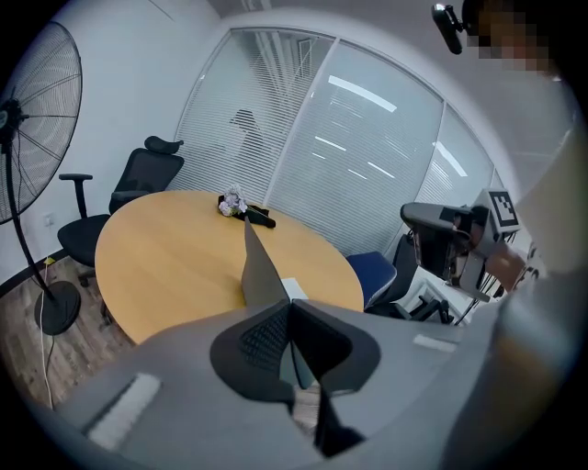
Can you see whether the white page at column 297, row 289 or the spot at pixel column 324, row 178 is farther from the camera? Format: JSON
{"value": "spot at pixel column 324, row 178"}
How far does the camera sit from the spot at pixel column 380, row 232, in centimeters? Format: JSON
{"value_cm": 101.9}
Of the spot at pixel column 309, row 275 and the spot at pixel column 189, row 133, which lies nearer to the camera? Format: JSON
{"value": "spot at pixel column 309, row 275"}
From the white page at column 297, row 289, how far is the spot at pixel column 380, row 232, in centimeters? Format: JSON
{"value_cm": 101.4}
